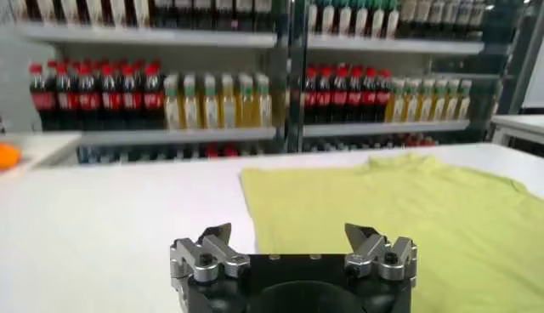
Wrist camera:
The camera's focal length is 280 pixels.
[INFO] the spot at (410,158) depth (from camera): 0.651 m
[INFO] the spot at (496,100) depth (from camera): 1.260 m
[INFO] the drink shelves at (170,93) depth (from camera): 1.046 m
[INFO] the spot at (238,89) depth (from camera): 1.129 m
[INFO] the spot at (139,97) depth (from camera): 1.022 m
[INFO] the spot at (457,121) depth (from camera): 1.358 m
